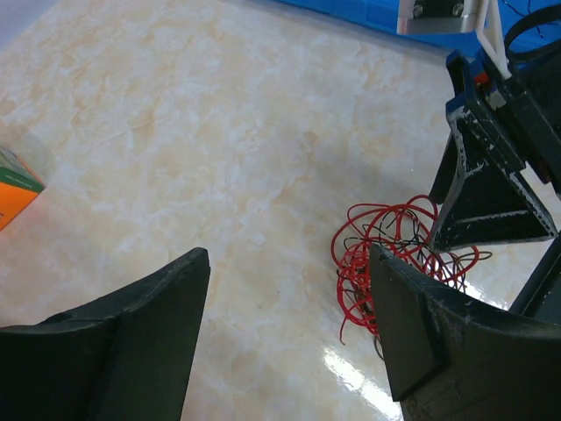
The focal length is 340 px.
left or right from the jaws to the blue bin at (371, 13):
Right.
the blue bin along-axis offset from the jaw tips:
0.361 meters.
